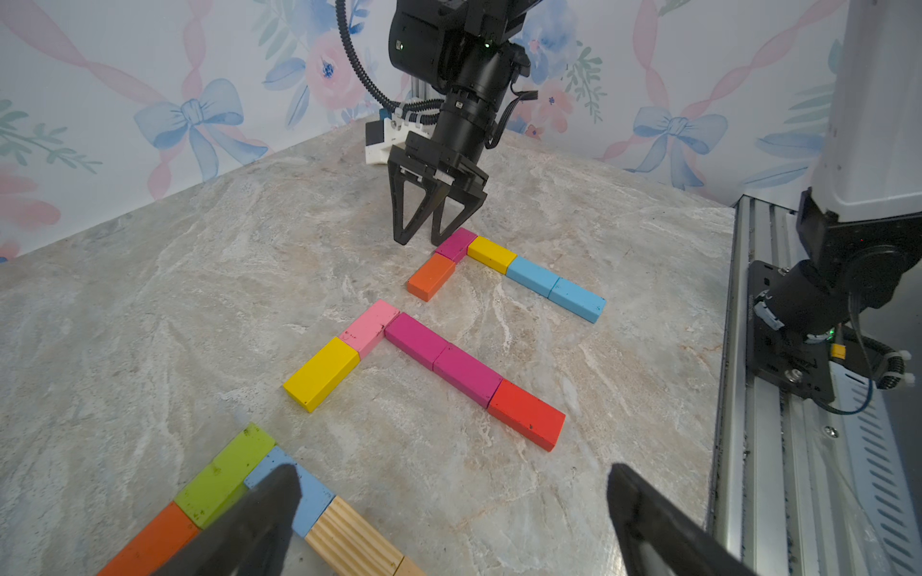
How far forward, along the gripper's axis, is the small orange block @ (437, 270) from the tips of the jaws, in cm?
around 28.8 cm

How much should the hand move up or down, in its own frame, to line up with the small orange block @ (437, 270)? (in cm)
down 6.3 cm

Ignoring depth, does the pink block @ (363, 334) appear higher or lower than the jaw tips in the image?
higher

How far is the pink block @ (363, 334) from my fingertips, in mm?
around 236 mm

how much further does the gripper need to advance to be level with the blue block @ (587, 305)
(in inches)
around 10.0 in

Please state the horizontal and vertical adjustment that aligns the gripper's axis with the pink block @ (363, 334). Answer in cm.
left 8.9 cm, down 8.8 cm

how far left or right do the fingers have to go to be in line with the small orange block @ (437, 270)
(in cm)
left 2.0 cm

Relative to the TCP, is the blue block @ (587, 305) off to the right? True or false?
true

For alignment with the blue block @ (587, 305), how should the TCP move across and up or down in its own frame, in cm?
right 15.0 cm, down 8.8 cm

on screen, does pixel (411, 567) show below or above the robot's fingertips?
below

